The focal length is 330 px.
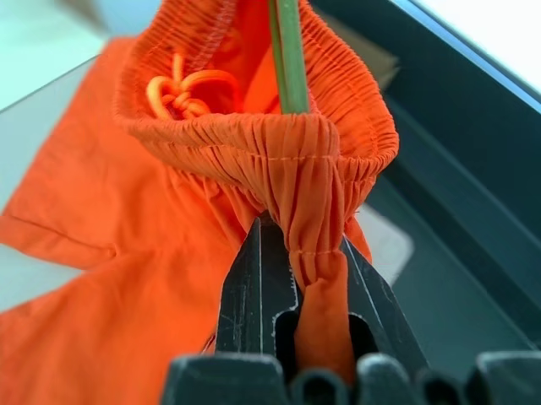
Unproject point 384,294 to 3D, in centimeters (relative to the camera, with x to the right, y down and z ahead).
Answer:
(2.2, 1.7, 6.2)

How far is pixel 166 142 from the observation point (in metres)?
0.09

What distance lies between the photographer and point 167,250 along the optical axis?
248mm

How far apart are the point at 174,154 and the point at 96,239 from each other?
0.625 ft

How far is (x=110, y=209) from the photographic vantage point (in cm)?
25.8

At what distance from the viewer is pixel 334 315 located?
59 mm

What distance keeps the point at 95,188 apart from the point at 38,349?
4.81 inches

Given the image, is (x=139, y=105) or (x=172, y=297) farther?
(x=172, y=297)

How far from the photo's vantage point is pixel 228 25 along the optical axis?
0.430ft

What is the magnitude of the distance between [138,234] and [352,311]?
223 mm

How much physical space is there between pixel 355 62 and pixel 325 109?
0.076 feet

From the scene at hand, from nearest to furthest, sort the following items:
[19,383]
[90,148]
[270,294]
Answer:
[270,294]
[19,383]
[90,148]

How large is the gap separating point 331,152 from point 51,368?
237 millimetres

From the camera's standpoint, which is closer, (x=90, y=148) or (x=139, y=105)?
(x=139, y=105)

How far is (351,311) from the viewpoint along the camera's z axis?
59 millimetres

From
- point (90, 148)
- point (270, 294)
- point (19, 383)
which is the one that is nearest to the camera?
point (270, 294)

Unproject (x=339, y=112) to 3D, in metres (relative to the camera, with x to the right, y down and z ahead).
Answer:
(0.029, -0.035, 0.130)

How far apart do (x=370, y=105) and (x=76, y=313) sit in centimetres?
22.3

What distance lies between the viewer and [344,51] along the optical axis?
0.13m

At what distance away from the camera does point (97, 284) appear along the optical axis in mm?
230

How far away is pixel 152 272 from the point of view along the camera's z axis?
239 millimetres

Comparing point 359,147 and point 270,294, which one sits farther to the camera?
point 359,147

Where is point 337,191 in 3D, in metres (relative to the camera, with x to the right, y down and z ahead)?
(0.014, -0.002, 0.064)
